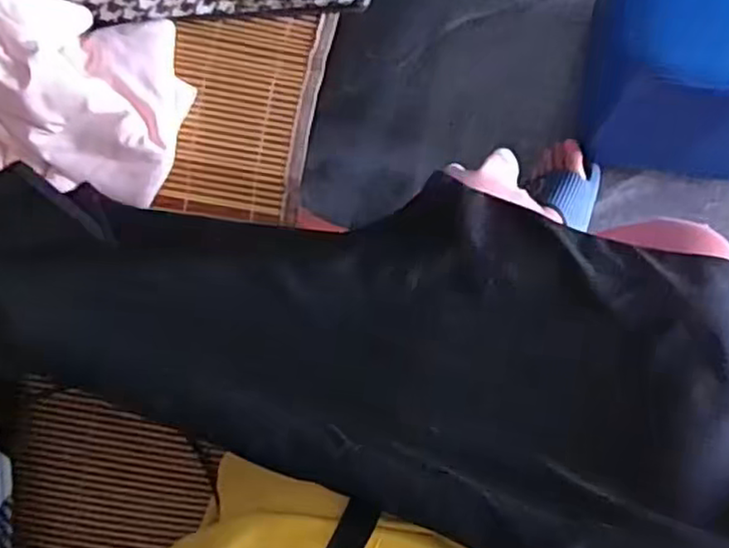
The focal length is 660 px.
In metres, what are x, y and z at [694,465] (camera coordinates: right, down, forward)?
(0.227, 0.132, 0.427)

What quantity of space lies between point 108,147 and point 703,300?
465 mm

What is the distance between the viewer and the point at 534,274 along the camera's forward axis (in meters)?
0.459

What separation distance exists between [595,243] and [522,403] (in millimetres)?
126

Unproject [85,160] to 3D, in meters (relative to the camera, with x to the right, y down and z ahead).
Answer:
(-0.220, -0.086, 0.553)

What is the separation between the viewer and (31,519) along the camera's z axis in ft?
1.718

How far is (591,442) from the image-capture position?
1.386 feet

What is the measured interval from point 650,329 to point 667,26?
1.353ft

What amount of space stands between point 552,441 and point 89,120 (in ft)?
1.385

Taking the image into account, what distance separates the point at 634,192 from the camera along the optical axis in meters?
0.949

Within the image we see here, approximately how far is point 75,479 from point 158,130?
0.286 metres

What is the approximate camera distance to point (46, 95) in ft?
1.705

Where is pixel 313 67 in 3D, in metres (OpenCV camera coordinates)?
(-0.041, -0.173, 0.594)

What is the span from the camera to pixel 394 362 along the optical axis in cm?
45.7

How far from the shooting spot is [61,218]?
0.482m

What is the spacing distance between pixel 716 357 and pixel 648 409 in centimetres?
6.4

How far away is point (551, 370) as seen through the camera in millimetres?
440

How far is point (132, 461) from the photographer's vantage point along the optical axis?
52.6cm
